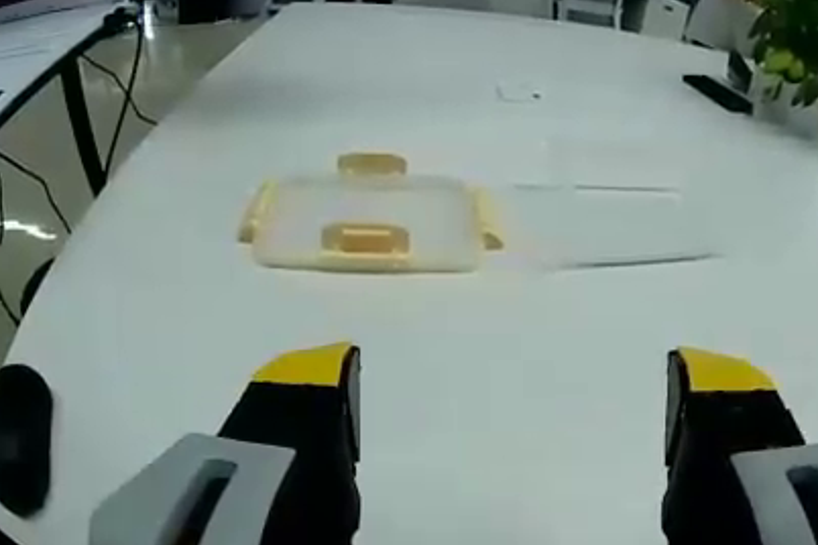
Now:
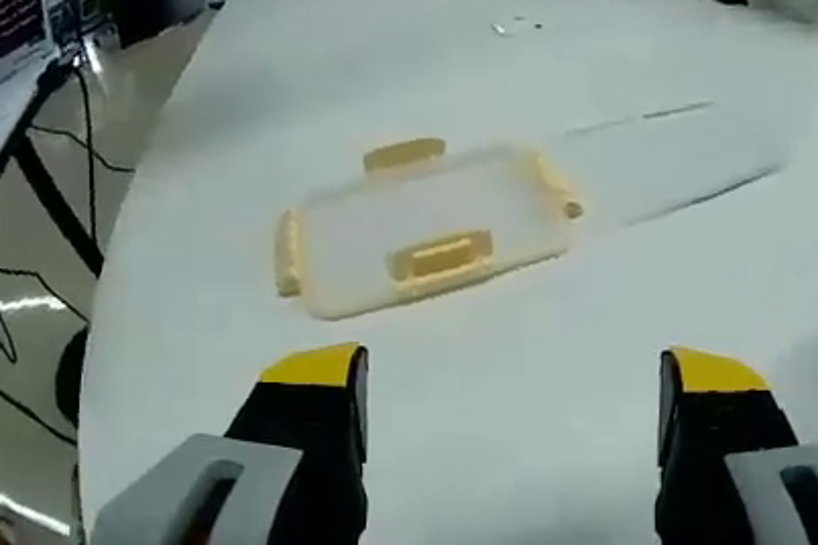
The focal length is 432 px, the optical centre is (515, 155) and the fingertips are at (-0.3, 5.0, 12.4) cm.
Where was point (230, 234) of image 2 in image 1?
[218, 189]
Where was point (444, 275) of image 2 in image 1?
[363, 256]
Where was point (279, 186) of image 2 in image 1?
[269, 163]
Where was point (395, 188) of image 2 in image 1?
[360, 191]
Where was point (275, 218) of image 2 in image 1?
[256, 186]
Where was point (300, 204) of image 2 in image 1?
[279, 181]
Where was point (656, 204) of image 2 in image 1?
[572, 257]
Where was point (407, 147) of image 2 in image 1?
[375, 158]
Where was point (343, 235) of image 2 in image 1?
[303, 211]
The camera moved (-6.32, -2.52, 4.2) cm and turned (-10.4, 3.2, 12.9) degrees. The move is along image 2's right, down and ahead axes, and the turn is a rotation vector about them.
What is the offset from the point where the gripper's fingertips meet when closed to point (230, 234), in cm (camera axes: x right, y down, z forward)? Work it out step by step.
Same point in image 1: (218, 189)
Lens distortion: too large to triangulate
Depth by eye: about 26.3 cm
Right of the camera: about -20.9 cm
Down from the camera: about 5.9 cm
Offset = (right, down, depth) - fingertips = (-20.9, 5.9, 26.3) - (-0.3, 5.0, 12.4) = (-20.6, 0.9, 13.9) cm
If I closed now, would that point be between the fingertips? no
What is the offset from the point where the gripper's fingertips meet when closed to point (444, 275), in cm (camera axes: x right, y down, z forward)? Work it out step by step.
Same point in image 1: (363, 256)
Lens distortion: too large to triangulate
Depth by eye: about 23.1 cm
Right of the camera: about -3.9 cm
Down from the camera: about 6.7 cm
Offset = (right, down, depth) - fingertips = (-3.9, 6.7, 23.1) - (-0.3, 5.0, 12.4) = (-3.6, 1.7, 10.7) cm
If I closed now, would that point be between the fingertips? no
